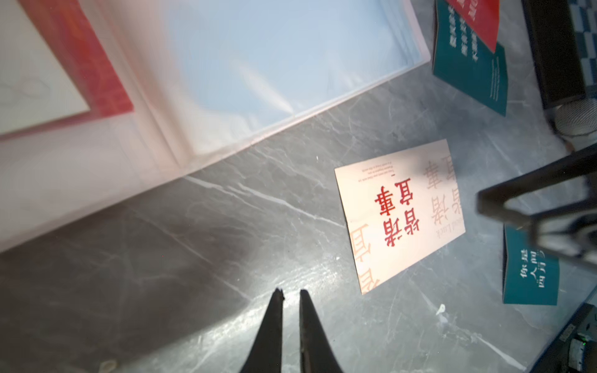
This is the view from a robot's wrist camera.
Operator: If your eyes travel down the frame, which of the cream card at (399, 189) or the dark green card at (467, 66) is the final one they meet?
Robot: The cream card.
Operator: In pixel coordinates where y counts downward from the top row, which of the cream card at (399, 189) or the dark green card at (467, 66) has the larger y value?
Robot: The cream card.
Operator: Would at least one of these be false in the camera view: 'the cream card at (399, 189) is left of the gripper', 'the gripper is right of the cream card at (399, 189)'?
Robot: Yes.
Operator: Viewed in portrait after an anticlockwise quarter-turn, does the dark green card at (467, 66) lie toward the top or bottom?
Robot: Top.
